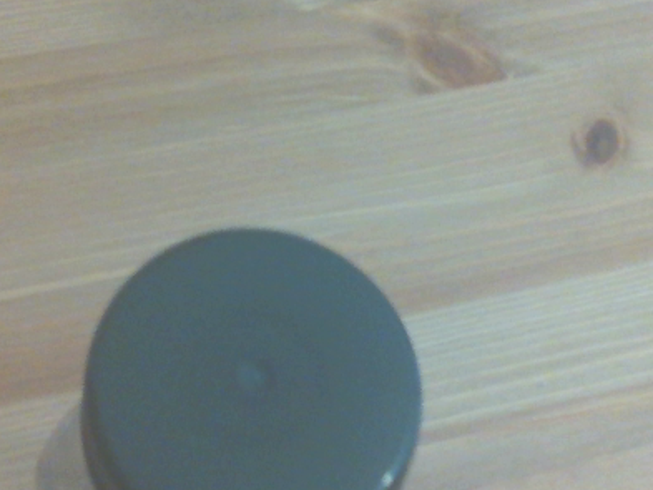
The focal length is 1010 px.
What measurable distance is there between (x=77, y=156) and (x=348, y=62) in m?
0.10

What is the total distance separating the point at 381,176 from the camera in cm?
35.4

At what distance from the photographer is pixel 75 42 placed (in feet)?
1.18

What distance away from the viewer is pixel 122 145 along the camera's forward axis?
1.129 feet

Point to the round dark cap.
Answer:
(250, 394)

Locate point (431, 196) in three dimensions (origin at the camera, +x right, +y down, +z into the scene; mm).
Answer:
(36, -17, 353)

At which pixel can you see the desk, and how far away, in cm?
(575, 231), 35.6 cm

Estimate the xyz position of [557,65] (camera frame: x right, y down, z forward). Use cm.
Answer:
(8.6, -6.7, 38.6)

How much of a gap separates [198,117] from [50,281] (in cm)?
7.9

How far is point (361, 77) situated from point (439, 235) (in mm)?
68

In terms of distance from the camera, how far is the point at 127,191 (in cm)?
33.7

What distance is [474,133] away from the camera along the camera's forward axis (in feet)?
1.21

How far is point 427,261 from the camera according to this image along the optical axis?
34.3 cm

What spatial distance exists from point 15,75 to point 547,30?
198mm

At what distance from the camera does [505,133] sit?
37.0 cm

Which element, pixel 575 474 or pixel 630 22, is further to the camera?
pixel 630 22

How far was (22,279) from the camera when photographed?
31.8 cm
